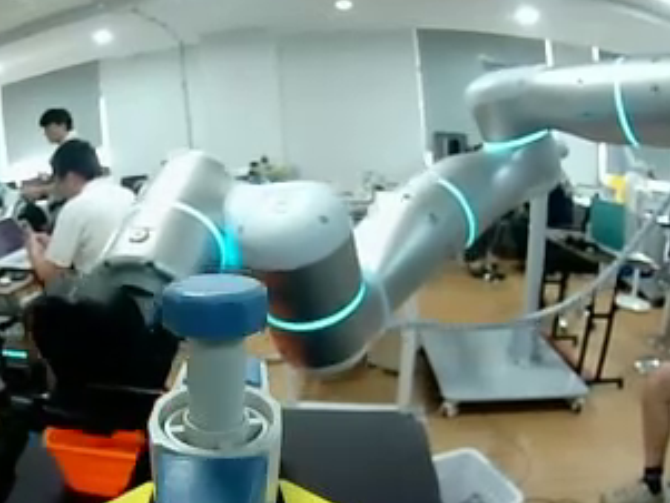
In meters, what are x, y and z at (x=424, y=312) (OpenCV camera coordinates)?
(0.673, 0.437, 3.476)

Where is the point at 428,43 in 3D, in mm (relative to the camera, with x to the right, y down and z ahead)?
(1189, -2383, 5051)

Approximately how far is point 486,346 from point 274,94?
356.3 centimetres

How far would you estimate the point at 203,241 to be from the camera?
373 millimetres

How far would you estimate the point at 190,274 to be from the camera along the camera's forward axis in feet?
1.122

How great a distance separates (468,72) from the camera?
16.818ft

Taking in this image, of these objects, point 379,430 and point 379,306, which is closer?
point 379,306

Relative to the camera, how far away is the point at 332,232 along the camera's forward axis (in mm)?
366

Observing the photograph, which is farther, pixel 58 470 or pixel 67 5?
pixel 67 5

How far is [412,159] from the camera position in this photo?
5287 mm

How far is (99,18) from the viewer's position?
3.398 m

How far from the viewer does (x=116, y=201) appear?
1833 mm

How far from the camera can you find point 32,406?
9.68 inches

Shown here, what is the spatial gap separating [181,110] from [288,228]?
207.55 inches

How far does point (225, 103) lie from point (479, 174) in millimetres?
4879

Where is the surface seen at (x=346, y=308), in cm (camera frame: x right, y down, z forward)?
(1.0, 4.8, 40.5)

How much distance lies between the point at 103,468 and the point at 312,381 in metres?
2.002

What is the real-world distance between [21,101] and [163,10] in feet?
9.527

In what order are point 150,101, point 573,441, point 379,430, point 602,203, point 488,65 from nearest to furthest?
1. point 379,430
2. point 573,441
3. point 488,65
4. point 602,203
5. point 150,101

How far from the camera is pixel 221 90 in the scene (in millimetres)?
4937

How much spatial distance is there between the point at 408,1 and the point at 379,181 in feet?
5.715

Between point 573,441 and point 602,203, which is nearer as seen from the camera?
point 573,441

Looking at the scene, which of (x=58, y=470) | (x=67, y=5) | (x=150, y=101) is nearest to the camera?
(x=58, y=470)
